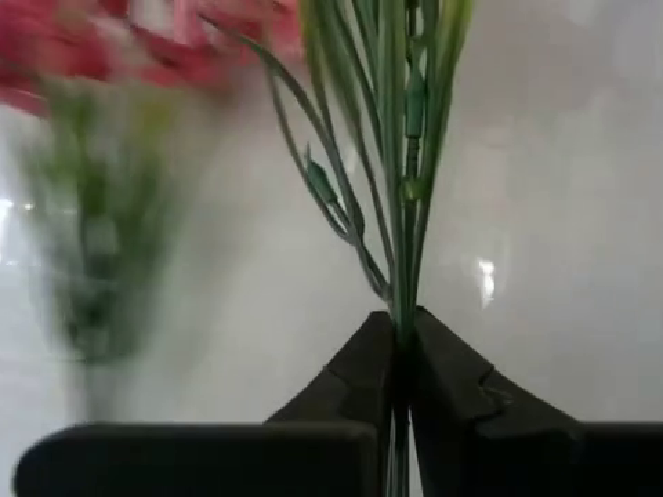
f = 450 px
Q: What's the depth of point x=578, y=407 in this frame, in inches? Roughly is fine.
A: I'd estimate 6 inches.
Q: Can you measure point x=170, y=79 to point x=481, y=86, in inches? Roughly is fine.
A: About 5 inches, straight-line.
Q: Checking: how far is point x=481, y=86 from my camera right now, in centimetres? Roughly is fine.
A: Maybe 18 centimetres.
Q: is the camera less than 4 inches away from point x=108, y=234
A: No.
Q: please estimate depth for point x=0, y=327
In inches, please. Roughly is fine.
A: Close to 9 inches.
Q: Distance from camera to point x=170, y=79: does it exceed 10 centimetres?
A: Yes.
